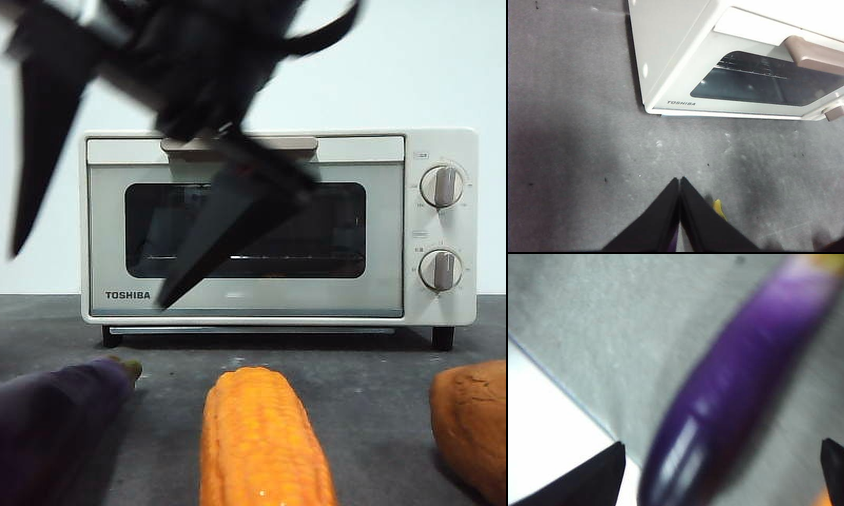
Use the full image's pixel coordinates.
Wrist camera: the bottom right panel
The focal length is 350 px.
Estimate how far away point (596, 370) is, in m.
0.25
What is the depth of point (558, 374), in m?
0.26
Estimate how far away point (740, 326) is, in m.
0.20
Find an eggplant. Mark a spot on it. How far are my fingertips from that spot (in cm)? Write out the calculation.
Where the fingertips would meet: pixel (725, 451), depth ≈ 12.3 cm
Eggplant: pixel (741, 375), depth ≈ 19.1 cm
Forward = object depth − fingertip depth = 19.1 − 12.3 = 6.8 cm
Right of the fingertips ≈ 0.9 cm
Down from the fingertips ≈ -2.5 cm
Straight-line distance = √(forward² + right² + down²) = √(6.8² + 0.9² + (-2.5)²) = 7.3 cm
